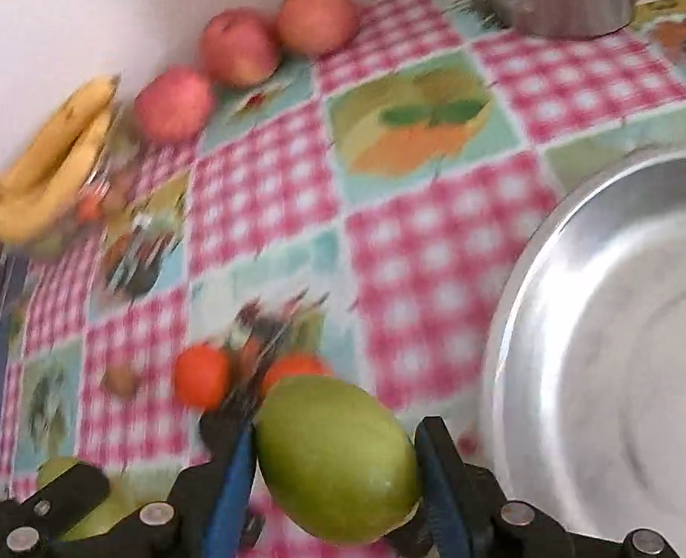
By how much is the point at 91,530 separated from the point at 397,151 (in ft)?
0.91

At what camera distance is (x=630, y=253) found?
0.19 m

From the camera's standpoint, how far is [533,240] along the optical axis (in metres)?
0.18

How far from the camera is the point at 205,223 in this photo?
33.0 cm

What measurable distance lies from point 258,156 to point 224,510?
0.970 ft

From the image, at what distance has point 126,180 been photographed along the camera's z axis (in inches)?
15.77

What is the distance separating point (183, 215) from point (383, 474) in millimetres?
302

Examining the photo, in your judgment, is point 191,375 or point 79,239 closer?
point 191,375

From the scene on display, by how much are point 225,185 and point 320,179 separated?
8.7cm

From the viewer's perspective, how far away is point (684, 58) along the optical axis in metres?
0.22

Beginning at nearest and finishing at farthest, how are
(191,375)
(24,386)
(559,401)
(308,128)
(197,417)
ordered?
(559,401) < (191,375) < (197,417) < (308,128) < (24,386)

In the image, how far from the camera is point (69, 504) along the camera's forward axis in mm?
129

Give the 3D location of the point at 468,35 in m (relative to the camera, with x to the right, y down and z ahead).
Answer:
(0.098, -0.191, 0.310)

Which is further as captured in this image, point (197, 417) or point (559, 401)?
point (197, 417)

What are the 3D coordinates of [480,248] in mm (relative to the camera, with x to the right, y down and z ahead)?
(71, -16, 229)

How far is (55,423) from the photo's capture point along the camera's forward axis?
320 millimetres

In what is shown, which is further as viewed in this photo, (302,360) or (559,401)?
(302,360)

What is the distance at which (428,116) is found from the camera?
0.925 feet

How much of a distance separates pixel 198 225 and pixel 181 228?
0.76 inches

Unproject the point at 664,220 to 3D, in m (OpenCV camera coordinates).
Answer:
(0.159, -0.032, 0.183)

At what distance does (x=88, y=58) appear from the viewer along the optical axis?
0.38 metres

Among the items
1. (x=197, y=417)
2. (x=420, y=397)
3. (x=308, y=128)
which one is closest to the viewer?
(x=420, y=397)

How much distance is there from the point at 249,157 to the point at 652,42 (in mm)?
318
